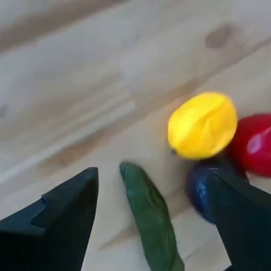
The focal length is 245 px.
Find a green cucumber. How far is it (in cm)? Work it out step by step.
Position in the image: (150, 218)
Edges: (135, 221), (168, 211)
Span in the image = sqrt((168 - 135)**2 + (221 - 211)**2) = 34 px
Physical span ~ 3.1 cm
Distance from the camera = focal length * physical span / span in the image = 245 * 3.1 / 34 = 22.3 cm
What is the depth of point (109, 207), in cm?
23.4
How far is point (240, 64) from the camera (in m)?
0.253
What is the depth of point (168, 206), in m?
0.254
